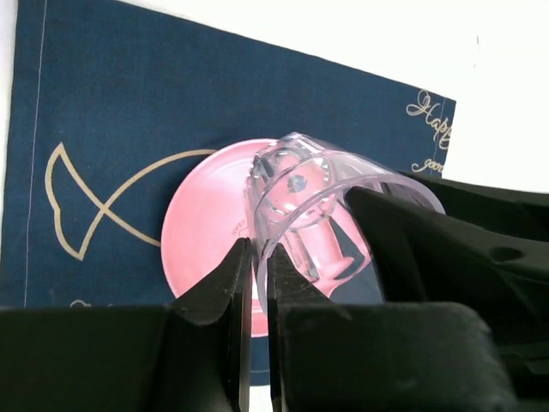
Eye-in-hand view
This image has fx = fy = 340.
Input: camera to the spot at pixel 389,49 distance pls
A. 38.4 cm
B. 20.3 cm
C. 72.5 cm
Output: A
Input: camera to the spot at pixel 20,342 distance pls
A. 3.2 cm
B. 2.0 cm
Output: A
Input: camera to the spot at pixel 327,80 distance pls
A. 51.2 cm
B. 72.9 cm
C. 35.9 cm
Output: C
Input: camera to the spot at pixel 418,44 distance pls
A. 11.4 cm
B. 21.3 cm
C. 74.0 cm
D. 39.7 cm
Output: D
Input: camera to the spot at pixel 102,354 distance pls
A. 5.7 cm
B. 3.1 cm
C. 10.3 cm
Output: B
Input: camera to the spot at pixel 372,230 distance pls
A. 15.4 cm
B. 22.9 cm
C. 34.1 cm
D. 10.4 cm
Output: A
